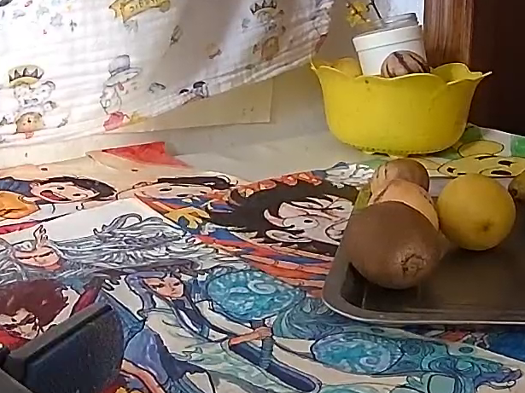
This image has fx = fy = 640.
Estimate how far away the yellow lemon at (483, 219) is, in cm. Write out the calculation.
Actual size ≈ 5.5 cm
Edges: (447, 184), (504, 240)
Apparent size = √((504 − 447)² + (240 − 184)²) = 80 px
Distance from the camera = focal length × actual size ÷ apparent size = 640 × 5.5 ÷ 80 = 44.0 cm
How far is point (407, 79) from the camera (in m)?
0.66
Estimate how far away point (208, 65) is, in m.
0.69
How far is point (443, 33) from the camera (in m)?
0.86
